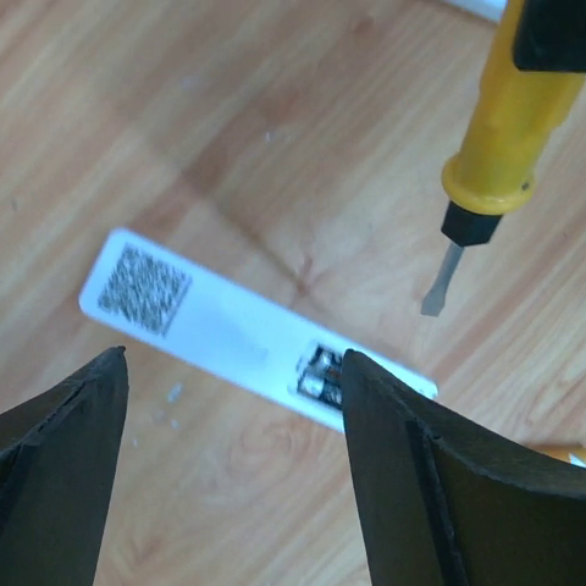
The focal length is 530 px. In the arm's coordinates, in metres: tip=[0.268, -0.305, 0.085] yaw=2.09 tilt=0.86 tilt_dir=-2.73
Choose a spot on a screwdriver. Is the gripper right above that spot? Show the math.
Screwdriver: at (525, 100)
Where the gripper would land: (216, 337)
Gap right in the image ≈ 0.042 m
Gap up in the image ≈ 0.055 m
Image right, in the arm's axes = (cos(yaw), sin(yaw)) = (cos(2.09), sin(2.09)) = (-0.496, 0.868)
Image up, in the arm's axes = (-sin(yaw), cos(yaw)) = (-0.868, -0.496)
Move = gap right * image right + gap up * image up = 0.042 * (-0.496, 0.868) + 0.055 * (-0.868, -0.496) = (-0.069, 0.009) m
Goal = tip + move = (0.268, -0.305) + (-0.069, 0.009) = (0.199, -0.296) m
Distance to move = sqrt((-0.069)^2 + 0.009^2) = 0.070 m
Lined up (within 0.02 m)? 0.070 >= 0.02, so no
